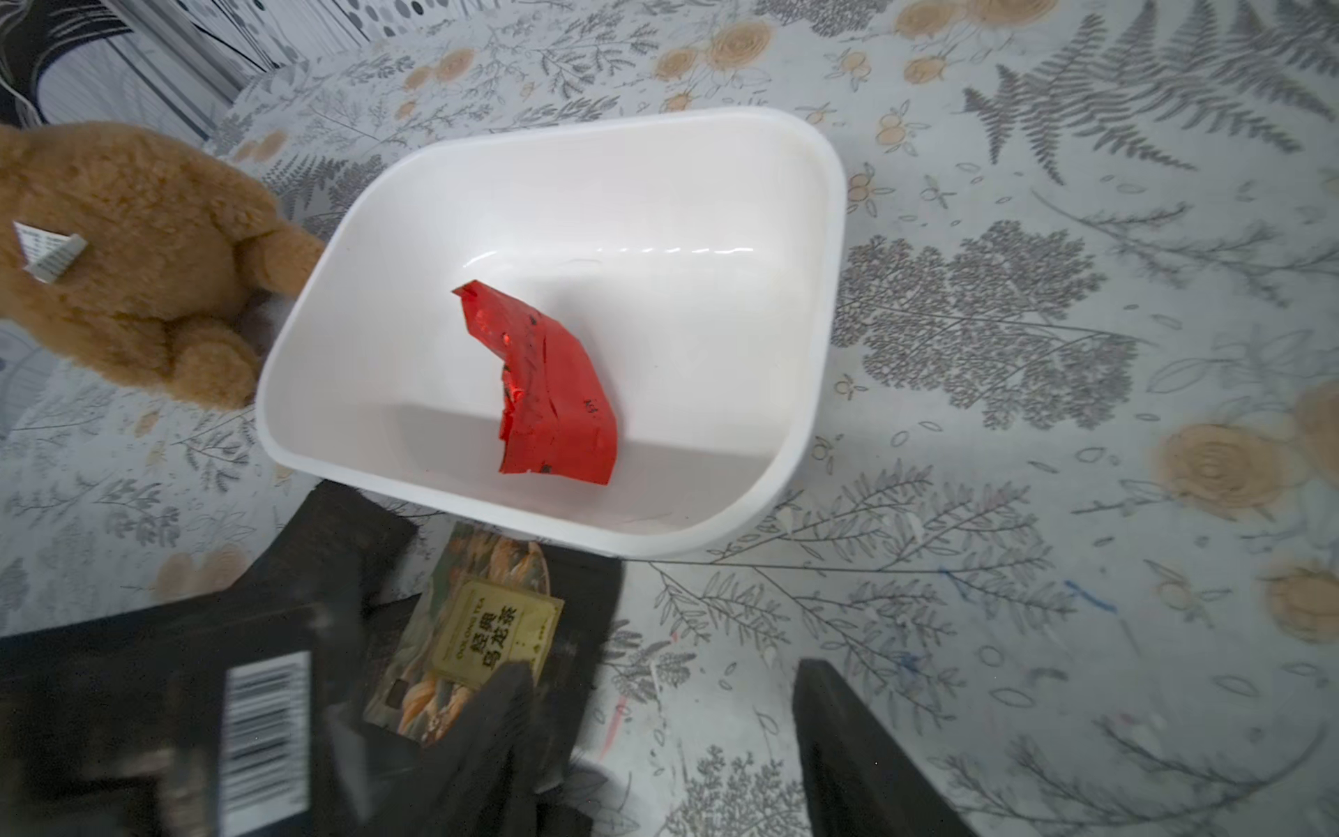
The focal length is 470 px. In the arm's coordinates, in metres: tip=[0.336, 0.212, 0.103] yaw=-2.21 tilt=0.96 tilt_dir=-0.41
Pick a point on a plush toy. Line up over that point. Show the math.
Plush toy: pixel (192, 242)
Where the gripper would land: (739, 680)
Offset right in the image ~ -0.295 m
Offset up in the image ~ 0.207 m
Image right, in the arm's axes = (cos(yaw), sin(yaw)) = (cos(-2.21), sin(-2.21)) = (-0.597, -0.803)
Image up, in the arm's axes = (-sin(yaw), cos(yaw)) = (0.803, -0.597)
Move = offset right * image right + offset up * image up = -0.295 * (-0.597, -0.803) + 0.207 * (0.803, -0.597) = (0.342, 0.113) m
Goal = tip + move = (0.336, 0.212) + (0.342, 0.113) = (0.678, 0.325) m
Length of the move = sqrt(0.342**2 + 0.113**2) = 0.360 m
Lined up before the move (within 0.02 m)? 0.360 >= 0.02, so no
